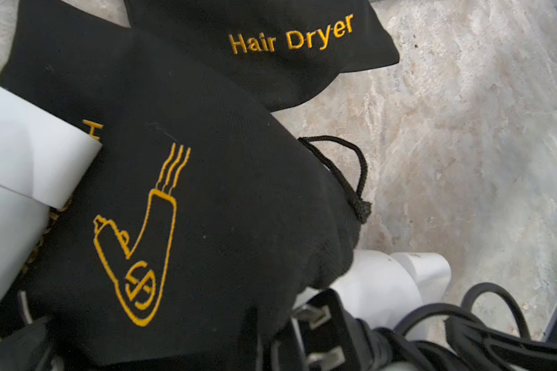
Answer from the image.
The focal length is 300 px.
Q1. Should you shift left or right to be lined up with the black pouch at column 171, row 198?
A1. Left.

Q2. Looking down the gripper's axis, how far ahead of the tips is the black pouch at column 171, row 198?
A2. About 0.056 meters.

